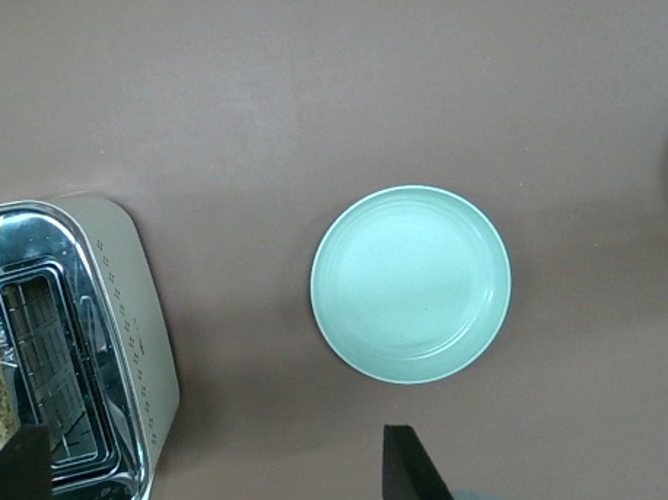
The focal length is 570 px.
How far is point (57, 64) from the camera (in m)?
0.57
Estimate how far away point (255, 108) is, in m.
0.57
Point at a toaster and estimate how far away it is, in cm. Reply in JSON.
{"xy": [56, 274], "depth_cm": 39.7}
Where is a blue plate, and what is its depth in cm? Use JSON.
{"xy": [410, 274], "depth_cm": 57.3}
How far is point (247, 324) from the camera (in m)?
0.58
